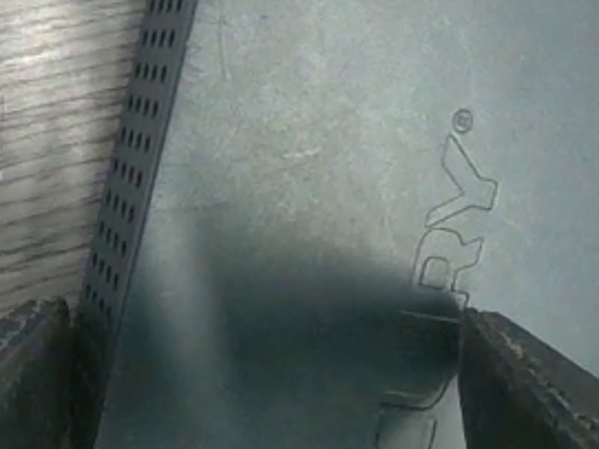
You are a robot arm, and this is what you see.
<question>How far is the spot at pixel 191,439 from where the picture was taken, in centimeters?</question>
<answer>~13.5 centimeters</answer>
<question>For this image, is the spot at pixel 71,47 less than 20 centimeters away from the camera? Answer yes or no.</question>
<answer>yes</answer>
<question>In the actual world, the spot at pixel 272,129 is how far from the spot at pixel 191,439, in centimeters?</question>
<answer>~4.5 centimeters</answer>
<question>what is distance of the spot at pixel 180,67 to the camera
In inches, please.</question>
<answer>~5.0 inches</answer>
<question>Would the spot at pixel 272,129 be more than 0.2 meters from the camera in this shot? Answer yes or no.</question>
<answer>no</answer>
